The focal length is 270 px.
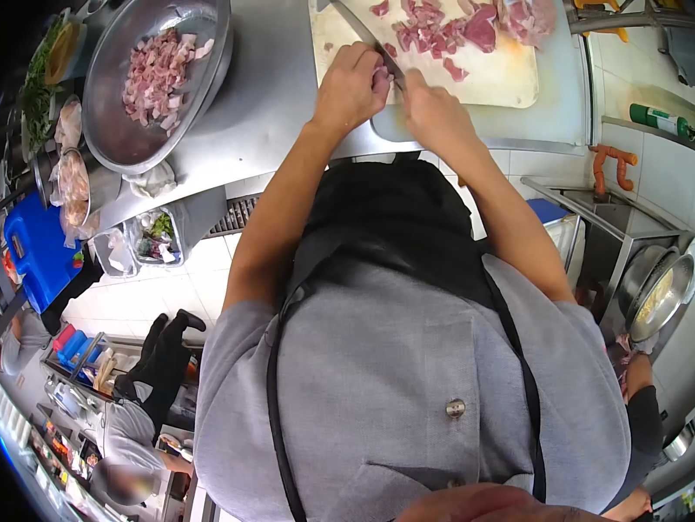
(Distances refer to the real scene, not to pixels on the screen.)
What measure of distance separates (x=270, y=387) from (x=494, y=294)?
19.1 cm

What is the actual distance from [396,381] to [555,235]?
121.5 cm

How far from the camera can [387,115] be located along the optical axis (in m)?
0.348

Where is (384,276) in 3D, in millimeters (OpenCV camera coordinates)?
(32, 13, 224)

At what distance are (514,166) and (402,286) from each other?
4.540 ft

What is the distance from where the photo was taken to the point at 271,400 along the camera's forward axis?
0.164m

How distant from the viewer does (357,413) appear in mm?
148

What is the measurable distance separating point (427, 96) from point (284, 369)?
1.022ft

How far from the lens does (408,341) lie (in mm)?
171

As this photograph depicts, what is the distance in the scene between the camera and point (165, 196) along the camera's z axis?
45.0 centimetres

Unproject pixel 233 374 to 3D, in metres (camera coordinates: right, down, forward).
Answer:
(-0.097, 0.093, 0.194)

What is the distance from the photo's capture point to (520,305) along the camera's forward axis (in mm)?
196

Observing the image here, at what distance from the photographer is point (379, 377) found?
0.158 meters

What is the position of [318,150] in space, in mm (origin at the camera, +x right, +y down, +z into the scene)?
(-38, -136, 310)

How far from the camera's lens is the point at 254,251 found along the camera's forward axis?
0.294 meters

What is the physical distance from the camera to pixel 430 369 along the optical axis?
0.154 m
